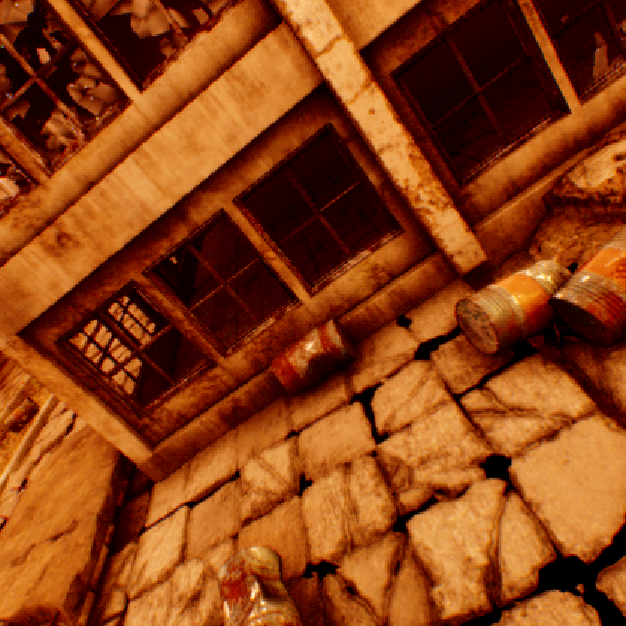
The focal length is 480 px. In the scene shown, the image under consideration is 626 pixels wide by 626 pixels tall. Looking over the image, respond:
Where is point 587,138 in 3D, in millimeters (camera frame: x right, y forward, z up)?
(3031, 5570, 1976)

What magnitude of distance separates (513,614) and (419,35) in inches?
194

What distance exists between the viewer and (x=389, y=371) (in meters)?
5.43

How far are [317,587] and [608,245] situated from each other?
3593 mm

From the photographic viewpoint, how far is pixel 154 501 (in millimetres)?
6402

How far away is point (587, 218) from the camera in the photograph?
5.35 meters

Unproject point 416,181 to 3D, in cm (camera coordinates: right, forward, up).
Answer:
(110, 529, 146)

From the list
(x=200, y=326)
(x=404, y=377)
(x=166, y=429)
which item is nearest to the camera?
(x=404, y=377)

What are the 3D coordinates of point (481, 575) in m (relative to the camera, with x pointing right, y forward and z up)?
(1.06, 3.36, -1.68)

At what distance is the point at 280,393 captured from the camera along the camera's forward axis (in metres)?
6.39

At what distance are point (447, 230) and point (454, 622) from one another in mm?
3771

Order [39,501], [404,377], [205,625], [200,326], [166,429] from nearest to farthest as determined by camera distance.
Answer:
[205,625], [404,377], [200,326], [166,429], [39,501]

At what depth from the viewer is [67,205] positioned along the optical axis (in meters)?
5.01

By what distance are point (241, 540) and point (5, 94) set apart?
9029 millimetres

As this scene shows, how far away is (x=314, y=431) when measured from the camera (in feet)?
17.9

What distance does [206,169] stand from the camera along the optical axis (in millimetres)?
4960

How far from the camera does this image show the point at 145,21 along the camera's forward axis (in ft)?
39.7

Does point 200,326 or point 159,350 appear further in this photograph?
point 159,350

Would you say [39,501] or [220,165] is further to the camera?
[39,501]

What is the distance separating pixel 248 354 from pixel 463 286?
275 centimetres

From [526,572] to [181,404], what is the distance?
4.43m

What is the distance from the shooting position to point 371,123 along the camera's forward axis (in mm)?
4938
